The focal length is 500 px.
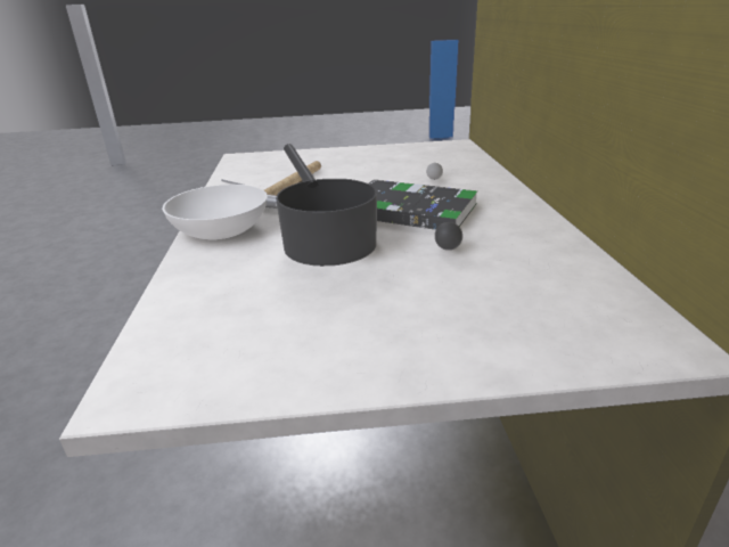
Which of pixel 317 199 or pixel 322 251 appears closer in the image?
pixel 322 251

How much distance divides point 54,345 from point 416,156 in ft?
4.856

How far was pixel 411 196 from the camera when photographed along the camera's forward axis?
39.57 inches

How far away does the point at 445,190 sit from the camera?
1.028m

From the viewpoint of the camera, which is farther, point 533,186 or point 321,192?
point 533,186

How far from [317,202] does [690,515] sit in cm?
73.9

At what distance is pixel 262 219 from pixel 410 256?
33.9 centimetres

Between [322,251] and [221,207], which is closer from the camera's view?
[322,251]

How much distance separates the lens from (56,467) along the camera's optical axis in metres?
1.321

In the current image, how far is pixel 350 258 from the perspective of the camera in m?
0.811

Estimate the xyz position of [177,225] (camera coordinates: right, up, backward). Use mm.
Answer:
(-329, 86, -867)

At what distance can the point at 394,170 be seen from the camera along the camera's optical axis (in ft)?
4.126

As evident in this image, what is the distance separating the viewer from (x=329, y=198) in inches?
36.38

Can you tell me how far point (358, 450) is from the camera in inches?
52.78

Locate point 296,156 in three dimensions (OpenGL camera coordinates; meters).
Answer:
(-0.134, 0.231, -0.978)

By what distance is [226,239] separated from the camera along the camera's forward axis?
915 mm

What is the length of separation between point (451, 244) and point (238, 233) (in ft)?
1.255
